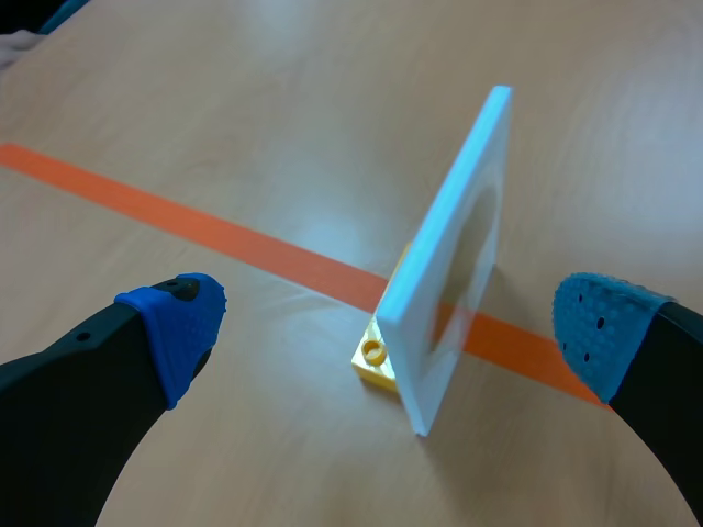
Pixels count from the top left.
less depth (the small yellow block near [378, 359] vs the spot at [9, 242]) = small yellow block near [378, 359]
